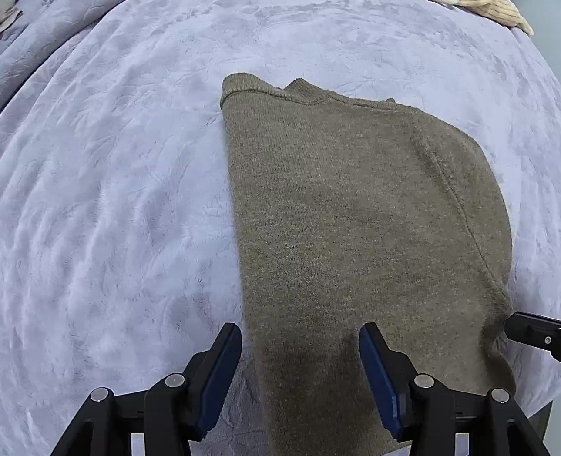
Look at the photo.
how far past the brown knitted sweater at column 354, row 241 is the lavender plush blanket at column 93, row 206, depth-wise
1.5in

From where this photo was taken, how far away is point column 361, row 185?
6.6in

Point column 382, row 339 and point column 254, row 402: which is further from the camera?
point column 254, row 402

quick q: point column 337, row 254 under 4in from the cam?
no

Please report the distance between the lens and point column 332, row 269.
5.9in

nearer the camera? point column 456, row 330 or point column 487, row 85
point column 456, row 330

